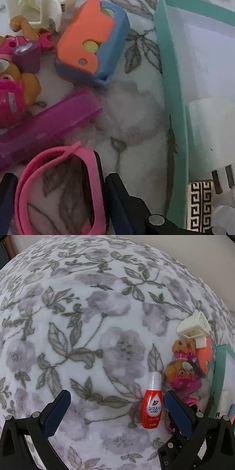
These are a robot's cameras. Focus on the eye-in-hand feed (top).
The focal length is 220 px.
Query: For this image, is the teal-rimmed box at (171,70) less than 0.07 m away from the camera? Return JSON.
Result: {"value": false}
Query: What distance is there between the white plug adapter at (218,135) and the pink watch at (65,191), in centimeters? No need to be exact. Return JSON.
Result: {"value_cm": 10}
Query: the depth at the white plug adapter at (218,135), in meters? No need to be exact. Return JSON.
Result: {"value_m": 0.12}
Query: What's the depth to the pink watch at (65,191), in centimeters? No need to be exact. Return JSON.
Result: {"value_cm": 12}
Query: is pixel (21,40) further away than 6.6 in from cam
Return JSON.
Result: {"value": false}
